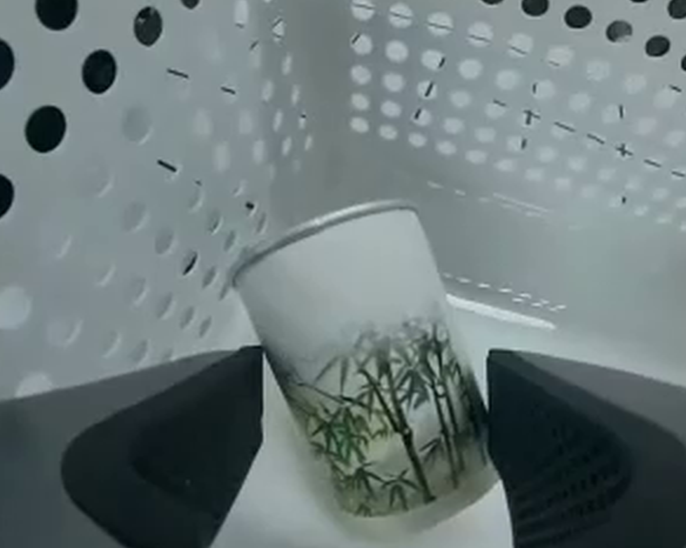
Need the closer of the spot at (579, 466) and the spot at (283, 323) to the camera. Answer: The spot at (579, 466).
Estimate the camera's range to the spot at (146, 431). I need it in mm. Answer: 56 millimeters.
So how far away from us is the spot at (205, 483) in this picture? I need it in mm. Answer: 73 millimeters.
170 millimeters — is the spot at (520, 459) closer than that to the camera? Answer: Yes.
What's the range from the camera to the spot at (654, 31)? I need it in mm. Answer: 75 millimeters.
